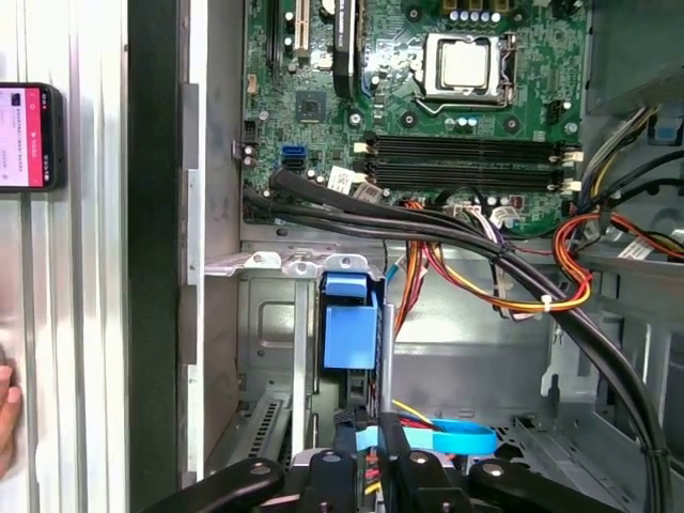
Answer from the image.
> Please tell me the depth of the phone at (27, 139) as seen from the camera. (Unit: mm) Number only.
310
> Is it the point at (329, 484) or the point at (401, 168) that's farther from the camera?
point at (401, 168)
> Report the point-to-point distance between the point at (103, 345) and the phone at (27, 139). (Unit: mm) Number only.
166
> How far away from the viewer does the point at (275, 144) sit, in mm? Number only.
307
